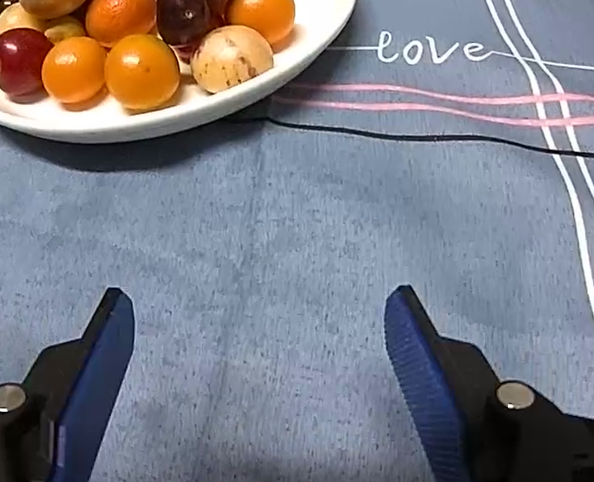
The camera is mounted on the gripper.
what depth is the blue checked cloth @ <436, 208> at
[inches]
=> roughly 8.3 in
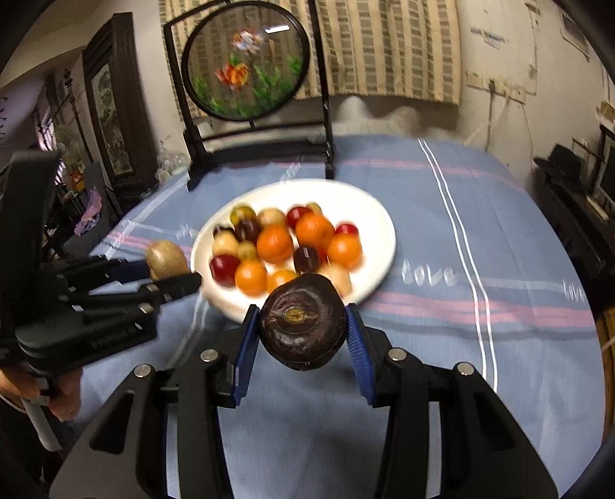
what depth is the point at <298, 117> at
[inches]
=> roughly 40.7 in
